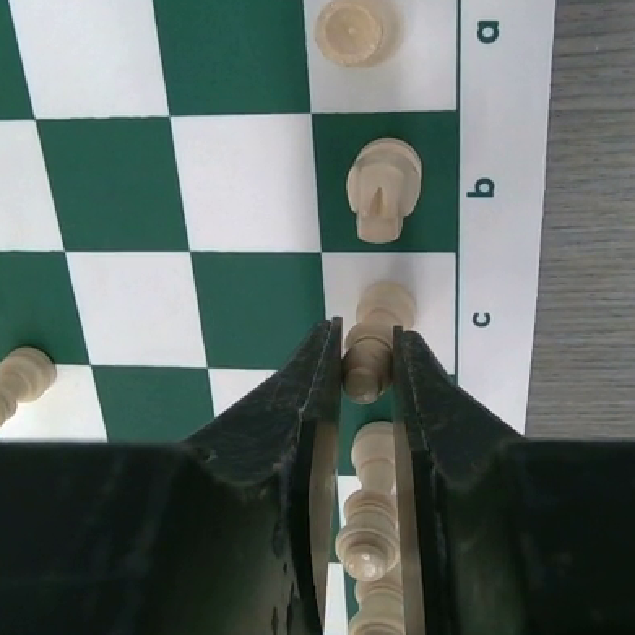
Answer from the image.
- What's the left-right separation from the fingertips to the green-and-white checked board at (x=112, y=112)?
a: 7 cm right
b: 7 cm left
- b
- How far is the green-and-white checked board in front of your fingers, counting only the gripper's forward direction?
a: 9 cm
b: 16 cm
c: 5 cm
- c
